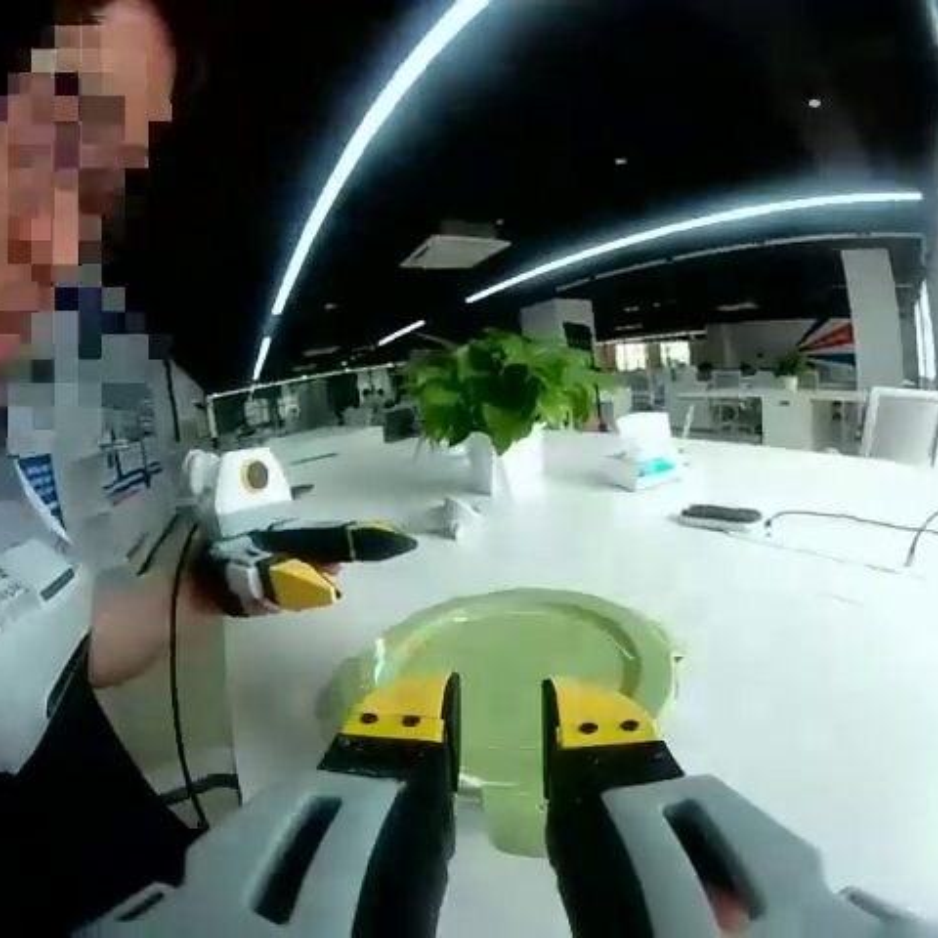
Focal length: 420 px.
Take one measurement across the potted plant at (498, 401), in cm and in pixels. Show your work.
Physical size ≈ 26.6 cm
Edge pixels: (452, 446), (560, 342)
Apparent size = √((560 − 452)² + (446 − 342)²) = 150 px
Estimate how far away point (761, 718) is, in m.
0.200
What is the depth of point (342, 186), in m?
2.111
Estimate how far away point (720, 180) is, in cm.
241.8
